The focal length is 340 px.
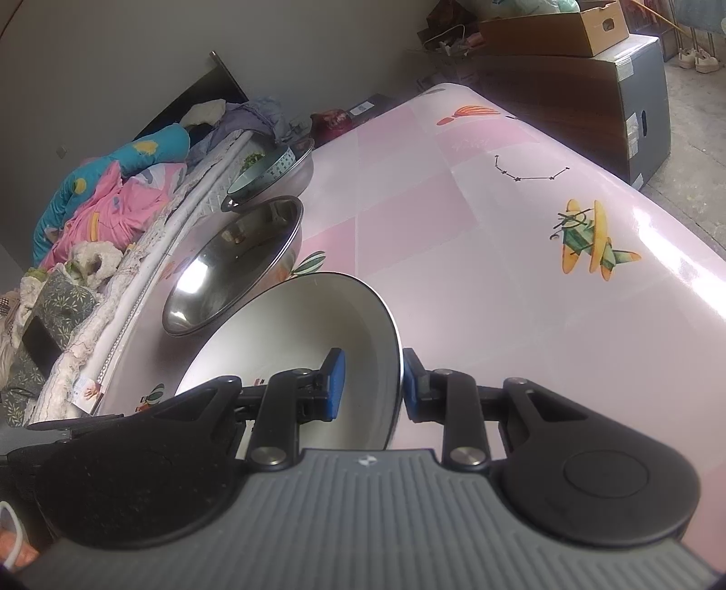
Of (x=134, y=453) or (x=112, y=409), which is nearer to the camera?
(x=134, y=453)

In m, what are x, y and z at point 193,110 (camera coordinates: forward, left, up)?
(1.587, 1.000, 0.961)

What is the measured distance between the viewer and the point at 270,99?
1567mm

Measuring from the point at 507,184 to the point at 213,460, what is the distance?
0.857 feet

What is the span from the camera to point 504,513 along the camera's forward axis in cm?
4.0

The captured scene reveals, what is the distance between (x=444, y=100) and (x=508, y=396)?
0.508 m

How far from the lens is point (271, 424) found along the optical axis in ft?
0.221

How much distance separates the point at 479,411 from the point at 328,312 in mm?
123

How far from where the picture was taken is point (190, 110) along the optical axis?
1590mm

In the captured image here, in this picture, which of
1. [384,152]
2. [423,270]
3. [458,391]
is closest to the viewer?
[458,391]

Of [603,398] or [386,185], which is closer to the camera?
[603,398]

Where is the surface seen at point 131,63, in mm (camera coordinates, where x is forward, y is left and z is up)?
(1396, 1465, 1327)

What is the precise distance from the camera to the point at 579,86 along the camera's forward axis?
0.629 meters

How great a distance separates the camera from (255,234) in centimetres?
39.4

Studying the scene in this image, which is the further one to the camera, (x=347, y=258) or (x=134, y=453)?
(x=347, y=258)

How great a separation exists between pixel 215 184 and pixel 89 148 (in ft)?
5.465

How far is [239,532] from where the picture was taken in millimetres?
36

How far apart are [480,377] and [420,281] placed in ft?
0.278

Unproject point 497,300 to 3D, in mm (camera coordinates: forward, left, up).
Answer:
(181, -73, -13)

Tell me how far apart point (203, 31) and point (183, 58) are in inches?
7.92

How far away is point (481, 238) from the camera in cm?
22.0

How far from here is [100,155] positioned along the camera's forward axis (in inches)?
67.64

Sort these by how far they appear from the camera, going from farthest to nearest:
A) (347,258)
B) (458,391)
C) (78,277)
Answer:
(78,277) → (347,258) → (458,391)
